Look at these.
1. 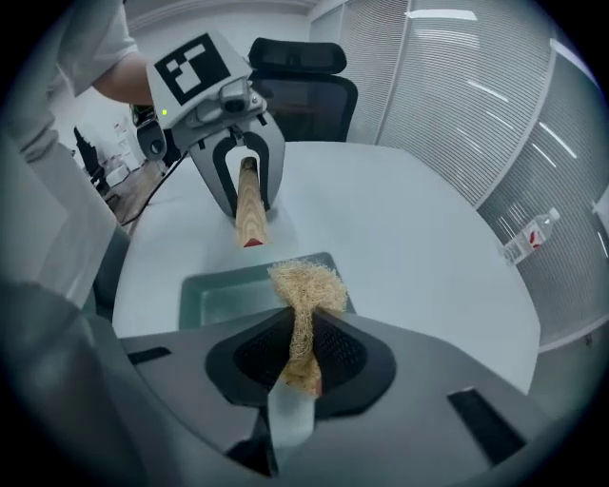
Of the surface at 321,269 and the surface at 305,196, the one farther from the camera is the surface at 305,196.
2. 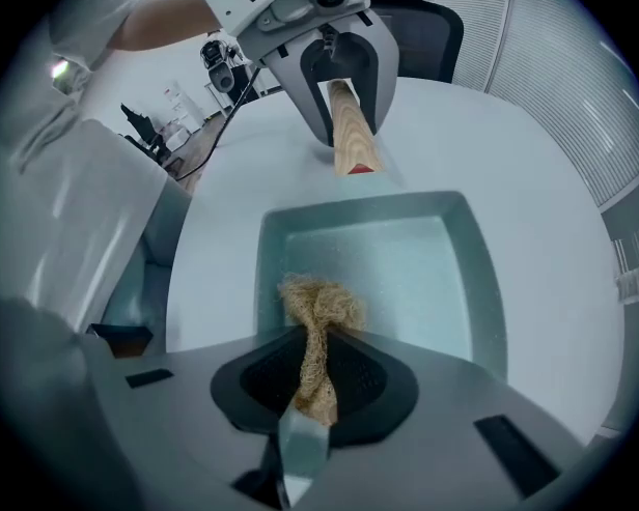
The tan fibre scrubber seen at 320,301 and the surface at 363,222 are 75 millimeters apart.
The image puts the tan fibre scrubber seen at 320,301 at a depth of 110 millimeters.
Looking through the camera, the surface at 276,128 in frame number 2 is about 220 millimeters away.
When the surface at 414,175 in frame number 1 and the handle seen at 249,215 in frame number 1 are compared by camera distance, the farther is the surface at 414,175 in frame number 1.
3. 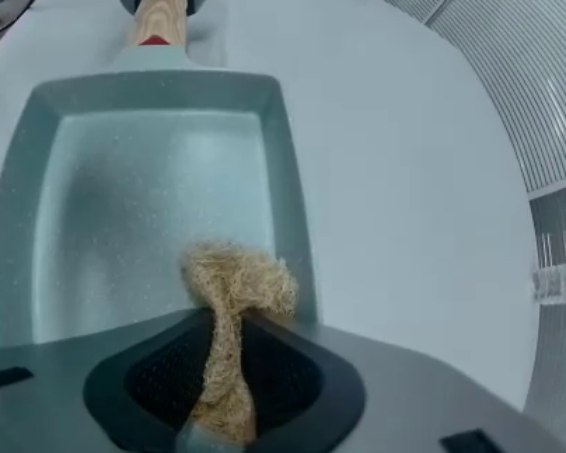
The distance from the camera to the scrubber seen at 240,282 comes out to 111 millimeters.
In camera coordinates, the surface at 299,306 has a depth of 122 millimeters.
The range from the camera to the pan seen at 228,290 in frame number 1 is 151 millimeters.
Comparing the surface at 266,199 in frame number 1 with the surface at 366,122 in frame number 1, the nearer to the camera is the surface at 266,199 in frame number 1.
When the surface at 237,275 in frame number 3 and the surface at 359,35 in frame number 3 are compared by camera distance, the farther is the surface at 359,35 in frame number 3.
